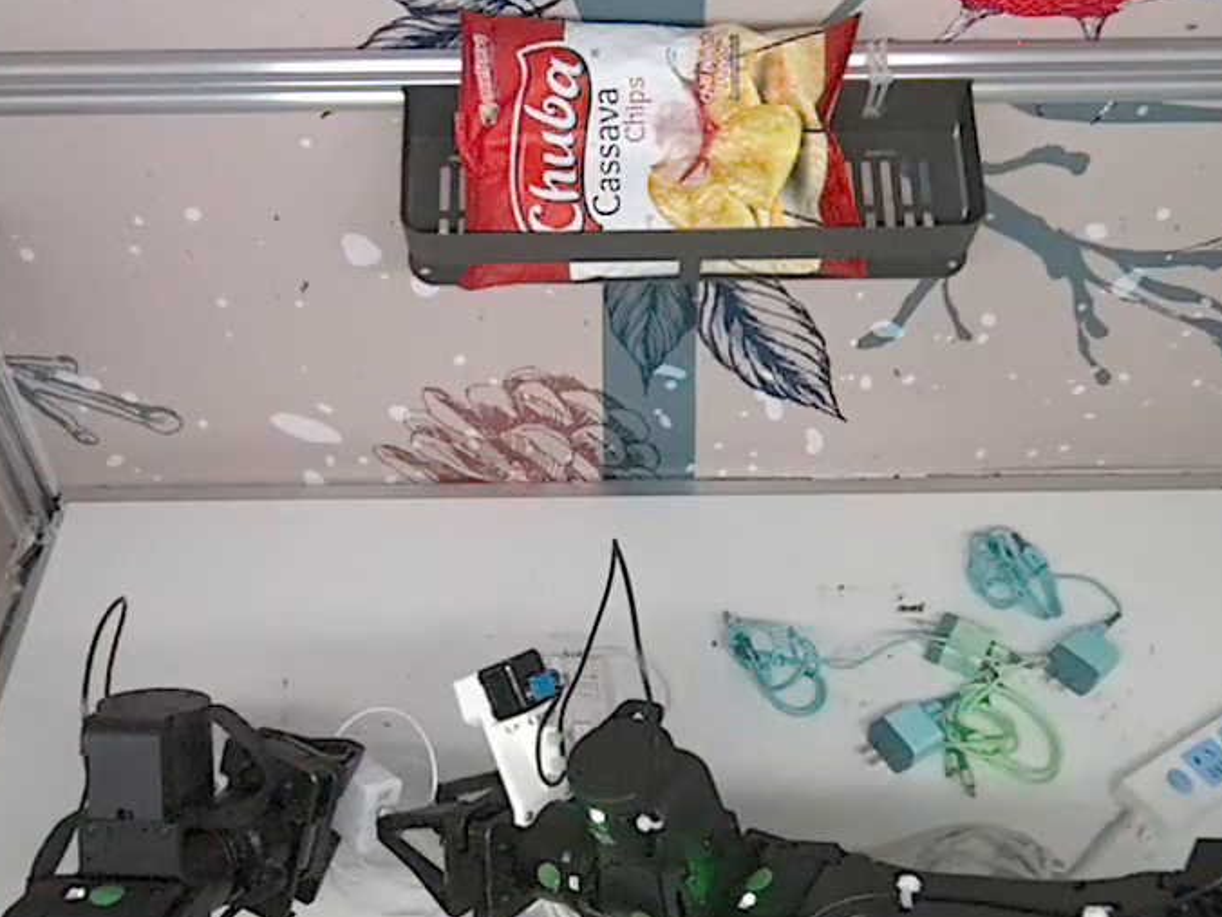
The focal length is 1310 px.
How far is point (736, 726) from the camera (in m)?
1.068
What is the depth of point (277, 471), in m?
1.276
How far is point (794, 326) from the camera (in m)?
1.180
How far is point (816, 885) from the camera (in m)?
0.646
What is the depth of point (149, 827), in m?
0.650
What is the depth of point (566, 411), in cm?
123.9
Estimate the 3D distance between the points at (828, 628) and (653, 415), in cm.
27.6
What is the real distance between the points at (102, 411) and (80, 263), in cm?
16.1
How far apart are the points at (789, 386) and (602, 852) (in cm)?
66.9
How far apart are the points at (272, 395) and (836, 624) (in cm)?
55.7
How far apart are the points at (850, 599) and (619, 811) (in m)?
0.573
